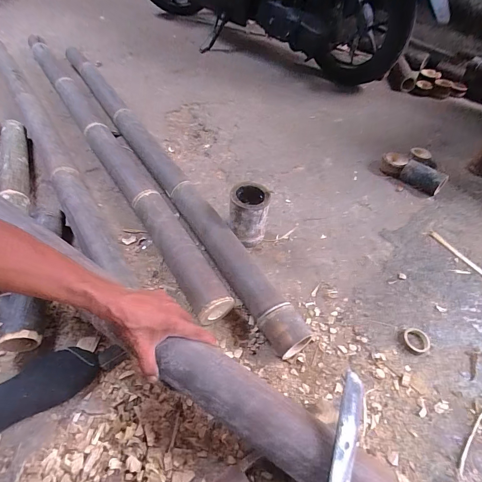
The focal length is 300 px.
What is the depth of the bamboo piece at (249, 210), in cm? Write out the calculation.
Endpoints: (255, 183), (245, 246)
True span ≈ 16.2 cm
Span in the image = sqrt((255 - 245)^2 + (246 - 183)^2) = 64 px
Distance = focal length * true span / span in the image = 300 * 16.2 / 64 = 75.9 cm
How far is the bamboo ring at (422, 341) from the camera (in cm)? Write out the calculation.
Endpoints: (403, 340), (430, 340)
True span ≈ 5.6 cm
Span in the image = 430 - 403 = 27 px
Distance = focal length * true span / span in the image = 300 * 5.6 / 27 = 62.2 cm
